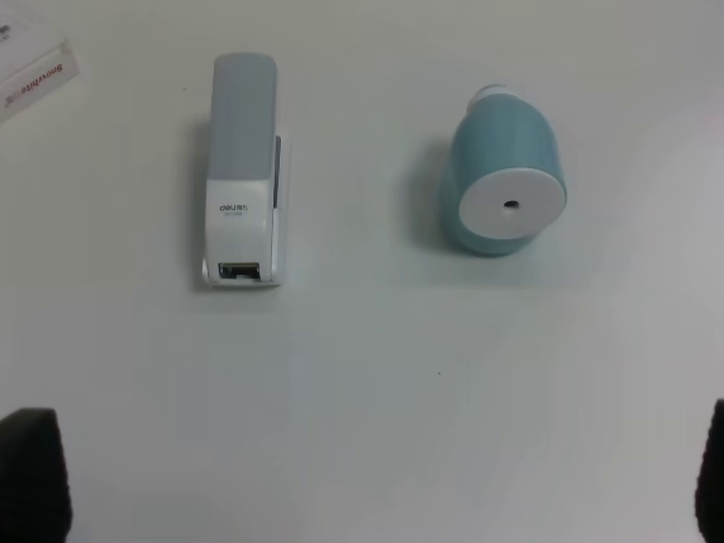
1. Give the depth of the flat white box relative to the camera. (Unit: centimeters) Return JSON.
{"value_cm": 52.9}
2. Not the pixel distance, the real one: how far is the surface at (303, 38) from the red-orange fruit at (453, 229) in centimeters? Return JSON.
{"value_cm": null}
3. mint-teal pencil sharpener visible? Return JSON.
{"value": true}
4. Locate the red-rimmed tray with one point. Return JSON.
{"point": null}
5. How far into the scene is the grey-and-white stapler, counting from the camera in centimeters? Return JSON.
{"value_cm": 42.7}
